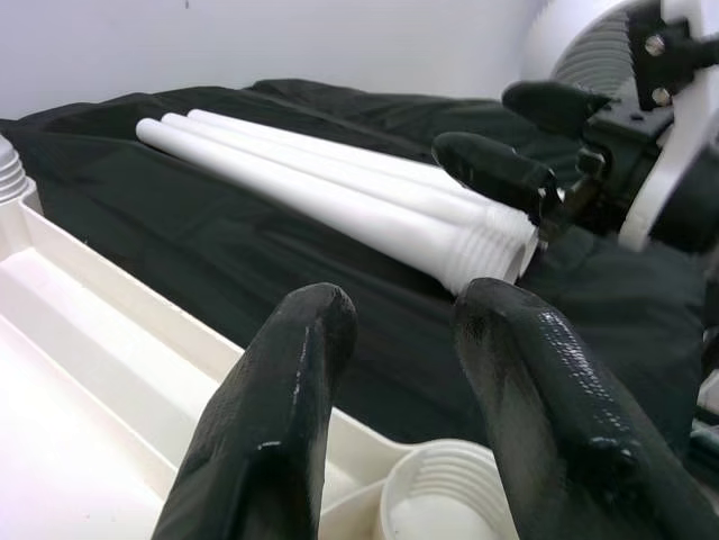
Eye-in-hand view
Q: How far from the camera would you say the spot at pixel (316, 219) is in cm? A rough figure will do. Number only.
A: 36
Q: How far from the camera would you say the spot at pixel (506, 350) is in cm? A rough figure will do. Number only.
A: 7
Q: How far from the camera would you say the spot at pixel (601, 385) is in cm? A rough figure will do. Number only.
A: 6
